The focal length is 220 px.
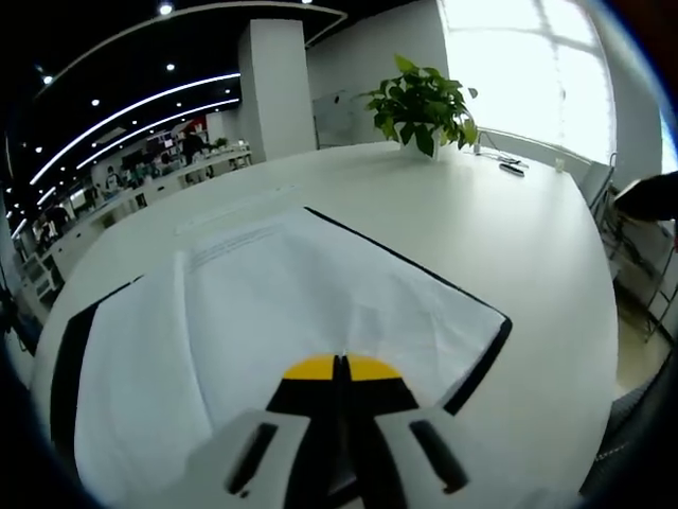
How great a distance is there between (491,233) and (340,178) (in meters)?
0.35

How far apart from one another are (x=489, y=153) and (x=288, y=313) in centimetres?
133.9

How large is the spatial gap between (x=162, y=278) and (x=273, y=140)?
8.783 feet

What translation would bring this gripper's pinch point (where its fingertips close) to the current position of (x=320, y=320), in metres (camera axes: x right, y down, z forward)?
(-0.017, -0.015, 0.026)

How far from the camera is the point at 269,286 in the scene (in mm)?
175

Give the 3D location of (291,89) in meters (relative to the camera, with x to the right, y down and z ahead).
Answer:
(-0.624, -2.065, 2.193)

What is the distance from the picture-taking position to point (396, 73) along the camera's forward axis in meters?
1.96

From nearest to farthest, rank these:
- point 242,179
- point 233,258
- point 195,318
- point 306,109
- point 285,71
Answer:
1. point 195,318
2. point 233,258
3. point 242,179
4. point 285,71
5. point 306,109

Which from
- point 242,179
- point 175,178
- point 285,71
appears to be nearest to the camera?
point 242,179

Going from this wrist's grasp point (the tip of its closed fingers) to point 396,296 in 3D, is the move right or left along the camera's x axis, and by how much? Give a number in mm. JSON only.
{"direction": "right", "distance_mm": 36}

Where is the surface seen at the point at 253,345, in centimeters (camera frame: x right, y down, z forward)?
(-5.6, 5.8, 12.7)

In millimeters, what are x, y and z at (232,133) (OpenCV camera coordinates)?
(-3260, -3618, 5378)

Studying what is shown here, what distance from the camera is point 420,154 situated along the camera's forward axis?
2.098 ft

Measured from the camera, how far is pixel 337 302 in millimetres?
155

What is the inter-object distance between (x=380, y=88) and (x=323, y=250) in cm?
62.5

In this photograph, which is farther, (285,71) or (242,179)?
(285,71)

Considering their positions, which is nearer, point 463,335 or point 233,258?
point 463,335

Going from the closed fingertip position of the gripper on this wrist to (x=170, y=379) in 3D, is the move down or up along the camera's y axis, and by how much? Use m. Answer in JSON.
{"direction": "down", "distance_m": 0.027}

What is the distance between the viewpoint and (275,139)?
7.878 ft

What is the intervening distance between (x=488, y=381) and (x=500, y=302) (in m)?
0.08

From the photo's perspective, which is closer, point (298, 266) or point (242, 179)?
point (298, 266)

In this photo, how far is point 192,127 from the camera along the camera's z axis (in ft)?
14.85

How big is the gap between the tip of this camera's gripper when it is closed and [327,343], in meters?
0.02

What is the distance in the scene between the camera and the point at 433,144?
0.55 metres

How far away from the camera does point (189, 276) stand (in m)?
0.20

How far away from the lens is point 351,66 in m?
2.35

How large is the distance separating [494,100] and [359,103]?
1792 millimetres
